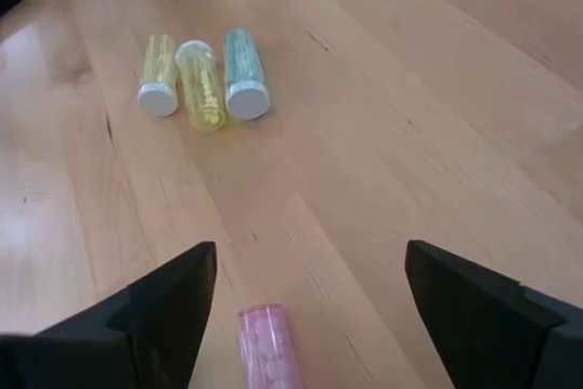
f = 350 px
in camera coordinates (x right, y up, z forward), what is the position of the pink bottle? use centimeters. (-0.7, -8.2, 16.2)
